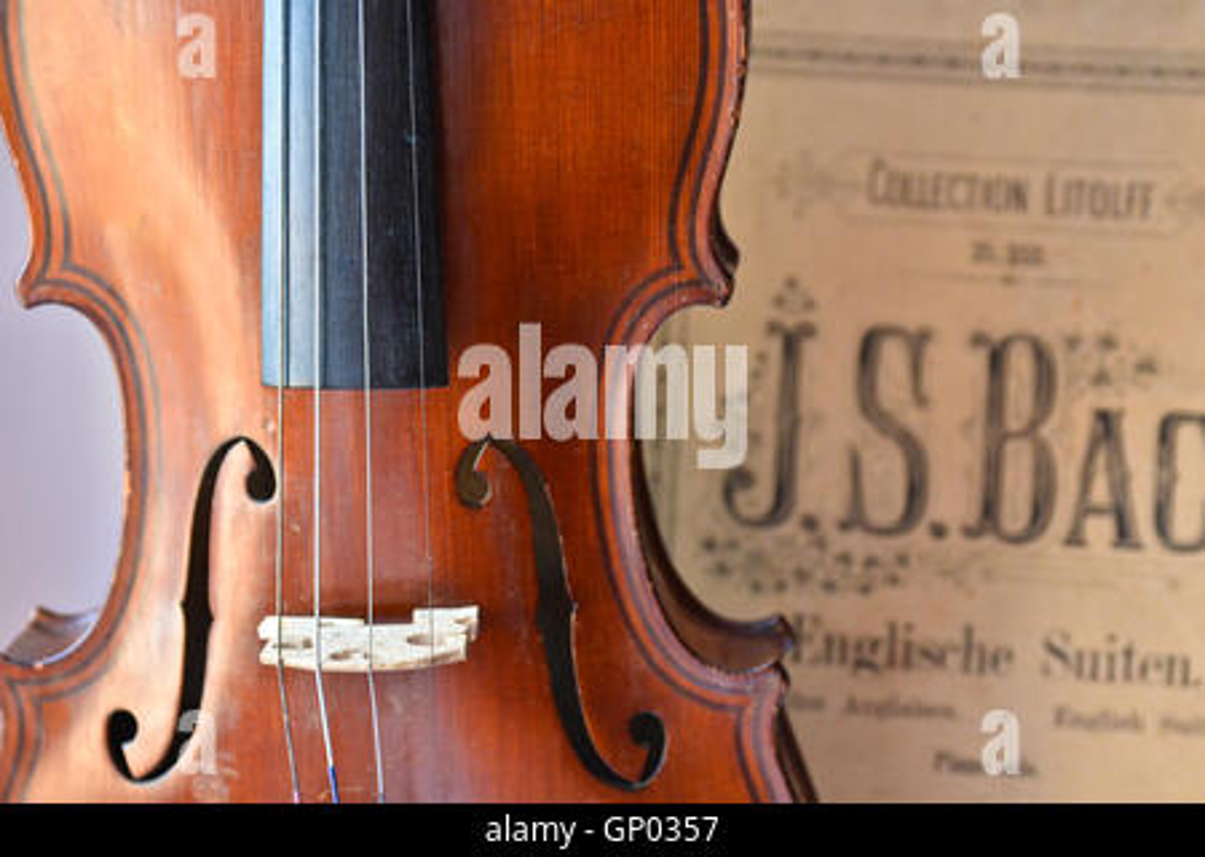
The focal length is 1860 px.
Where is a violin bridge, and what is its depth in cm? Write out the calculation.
Pixel: (370, 646)
Edge pixels: (263, 646), (475, 638)
Size in the image = sqrt((475 - 263)^2 + (646 - 638)^2) = 212 px
True size: about 4.3 cm
Distance from the camera = focal length * true size / size in the image = 1860 * 4.3 / 212 = 37.7 cm
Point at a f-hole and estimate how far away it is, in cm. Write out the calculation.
Pixel: (560, 617)
Edge pixels: (486, 440), (633, 791)
Size in the image = sqrt((633 - 486)^2 + (791 - 440)^2) = 381 px
True size: about 7.9 cm
Distance from the camera = focal length * true size / size in the image = 1860 * 7.9 / 381 = 38.6 cm
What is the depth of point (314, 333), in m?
0.37
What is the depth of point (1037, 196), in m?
0.47
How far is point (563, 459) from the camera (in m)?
0.38
